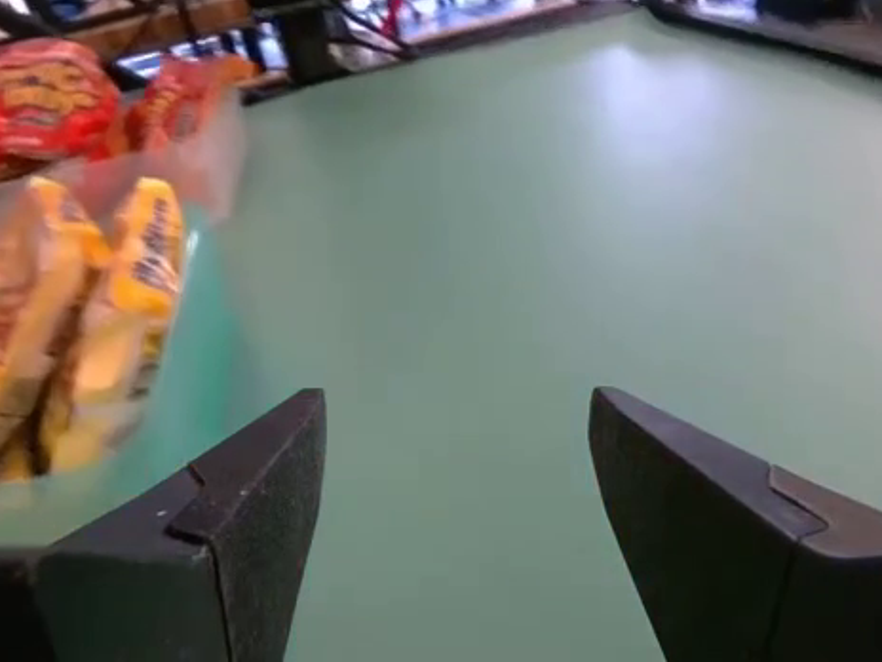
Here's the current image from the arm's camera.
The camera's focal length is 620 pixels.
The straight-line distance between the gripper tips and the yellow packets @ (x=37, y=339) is 20.0 cm.
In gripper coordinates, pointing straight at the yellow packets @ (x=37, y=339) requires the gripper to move down.
